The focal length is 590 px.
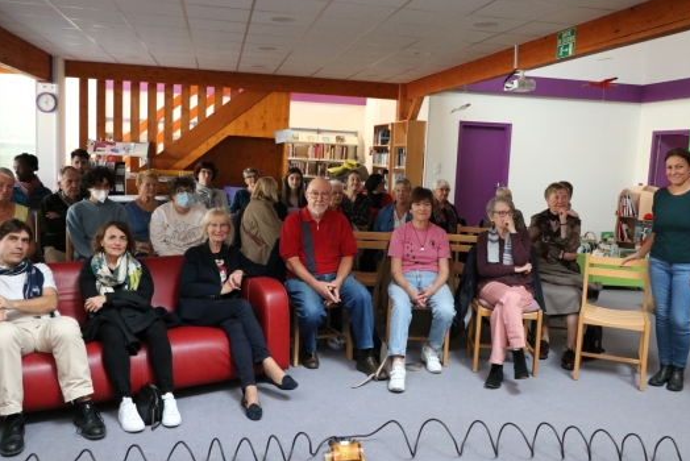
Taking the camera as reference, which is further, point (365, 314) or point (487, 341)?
point (487, 341)

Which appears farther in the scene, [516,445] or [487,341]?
[487,341]

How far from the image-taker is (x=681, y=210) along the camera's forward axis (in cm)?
376

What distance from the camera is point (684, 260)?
3.76 metres

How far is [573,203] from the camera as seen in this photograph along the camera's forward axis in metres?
9.58

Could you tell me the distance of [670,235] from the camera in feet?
12.5

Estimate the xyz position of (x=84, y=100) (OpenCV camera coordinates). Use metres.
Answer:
(-3.92, -1.96, 8.90)

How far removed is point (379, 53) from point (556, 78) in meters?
3.84

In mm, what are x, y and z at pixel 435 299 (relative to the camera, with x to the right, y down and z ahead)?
(624, 477, 4068)

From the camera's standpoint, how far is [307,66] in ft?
25.9

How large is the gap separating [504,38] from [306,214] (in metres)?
2.93

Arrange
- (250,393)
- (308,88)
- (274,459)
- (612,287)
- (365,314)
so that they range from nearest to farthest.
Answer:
(274,459)
(250,393)
(365,314)
(612,287)
(308,88)

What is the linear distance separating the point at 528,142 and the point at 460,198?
4.67 feet

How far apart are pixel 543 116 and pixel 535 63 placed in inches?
151

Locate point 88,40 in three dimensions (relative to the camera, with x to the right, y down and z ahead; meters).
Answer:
(-2.90, -2.16, 6.68)

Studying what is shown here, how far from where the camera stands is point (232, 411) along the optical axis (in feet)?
10.8

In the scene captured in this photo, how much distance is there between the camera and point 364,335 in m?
3.95

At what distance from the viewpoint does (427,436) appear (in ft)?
10.0

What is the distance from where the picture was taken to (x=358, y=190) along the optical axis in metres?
6.16

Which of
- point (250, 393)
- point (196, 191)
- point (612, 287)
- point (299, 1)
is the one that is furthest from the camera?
point (612, 287)

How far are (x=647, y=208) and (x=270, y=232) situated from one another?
5685mm

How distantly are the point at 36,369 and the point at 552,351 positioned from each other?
3599 mm

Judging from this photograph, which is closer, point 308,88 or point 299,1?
point 299,1
